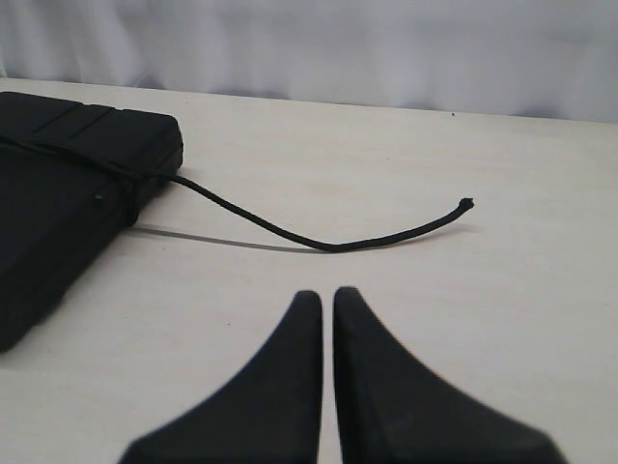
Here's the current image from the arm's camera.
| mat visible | 0. |
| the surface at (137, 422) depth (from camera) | 29.3 centimetres. |
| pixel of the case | (58, 193) |
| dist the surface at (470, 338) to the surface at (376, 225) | 14.8 centimetres. |
